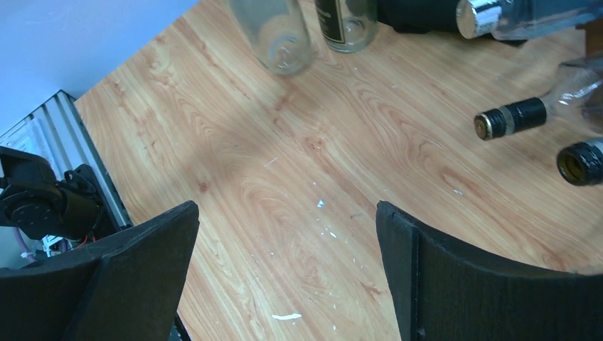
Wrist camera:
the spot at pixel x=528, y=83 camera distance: 37 centimeters
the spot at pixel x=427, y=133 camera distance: 38 centimeters
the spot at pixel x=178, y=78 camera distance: 53 centimeters
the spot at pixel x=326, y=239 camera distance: 37 centimeters
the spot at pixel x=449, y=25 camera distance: 38 centimeters
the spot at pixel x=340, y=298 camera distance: 34 centimeters
